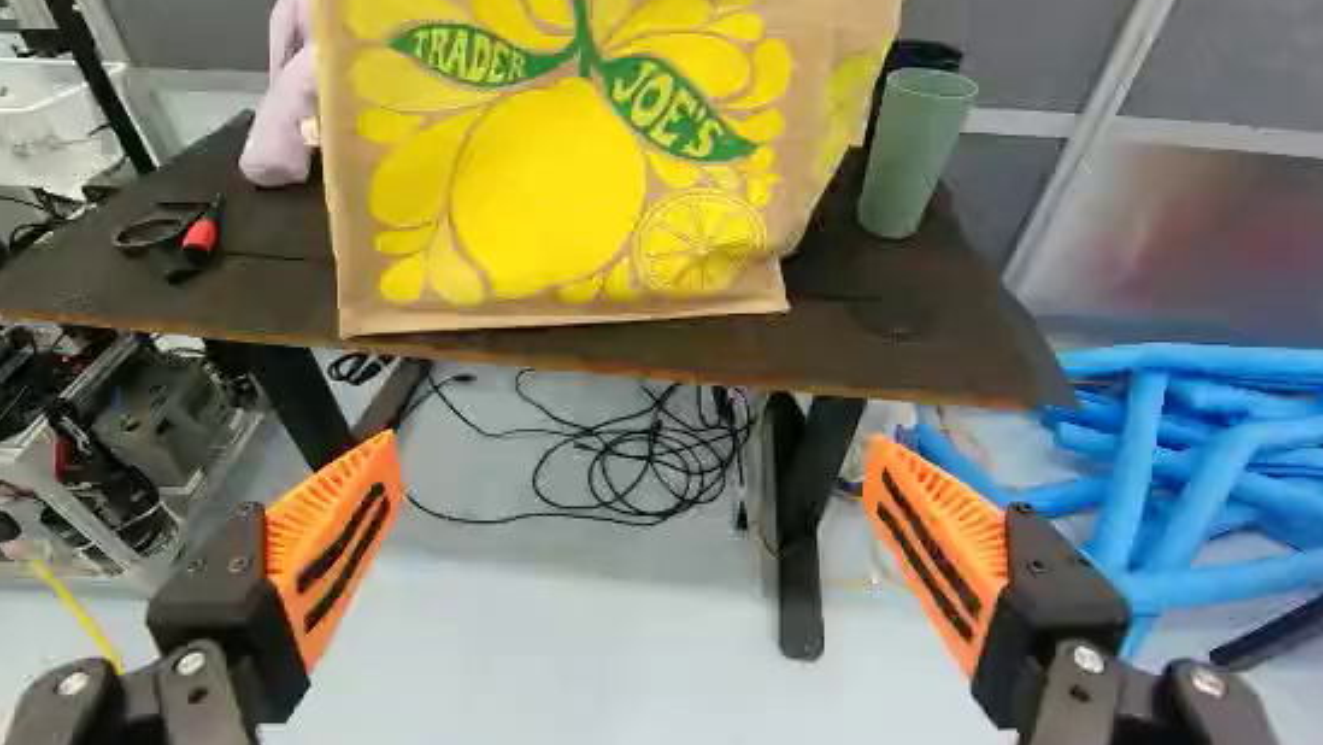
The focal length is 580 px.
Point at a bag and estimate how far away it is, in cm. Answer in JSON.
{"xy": [567, 201], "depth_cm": 51.5}
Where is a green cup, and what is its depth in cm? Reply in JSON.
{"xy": [916, 150], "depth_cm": 63.0}
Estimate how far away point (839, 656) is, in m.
0.935
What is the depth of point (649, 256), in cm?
52.5
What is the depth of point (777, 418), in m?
1.168
